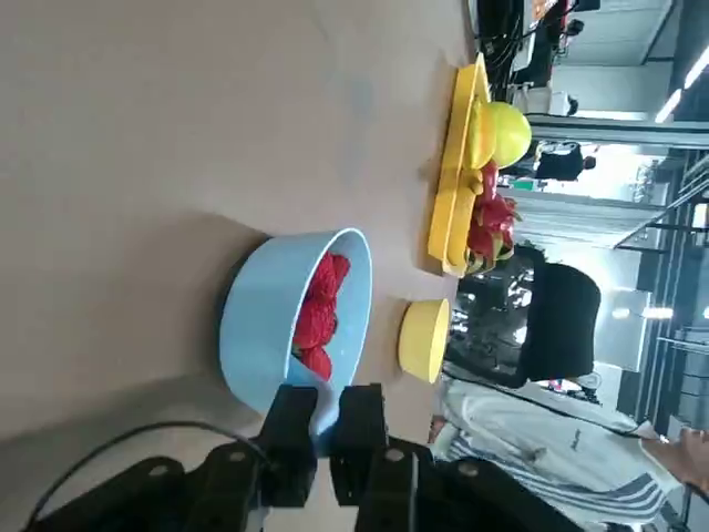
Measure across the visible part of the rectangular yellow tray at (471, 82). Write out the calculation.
True span ≈ 30.8 cm
Edges: (444, 272), (473, 64)
Span in pixels = √((473 - 444)² + (272 - 64)²) = 210 px
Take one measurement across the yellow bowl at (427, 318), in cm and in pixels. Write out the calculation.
True span ≈ 10.1 cm
Edges: (416, 376), (429, 300)
Span in pixels = √((429 - 416)² + (376 - 300)²) = 77 px
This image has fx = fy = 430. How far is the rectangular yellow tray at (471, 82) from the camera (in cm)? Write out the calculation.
Depth = focal length × true span / span in pixels = 430 × 30.8 / 210 = 63.1 cm
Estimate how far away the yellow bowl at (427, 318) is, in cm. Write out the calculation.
Depth = focal length × true span / span in pixels = 430 × 10.1 / 77 = 56.4 cm
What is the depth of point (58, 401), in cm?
14.8
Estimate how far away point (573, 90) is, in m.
5.754
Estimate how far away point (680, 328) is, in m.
5.651
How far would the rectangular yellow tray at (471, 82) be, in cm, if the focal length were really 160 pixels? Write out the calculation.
Depth = focal length × true span / span in pixels = 160 × 30.8 / 210 = 23.5 cm
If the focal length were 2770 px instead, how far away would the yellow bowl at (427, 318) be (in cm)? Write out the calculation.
Depth = focal length × true span / span in pixels = 2770 × 10.1 / 77 = 363.3 cm
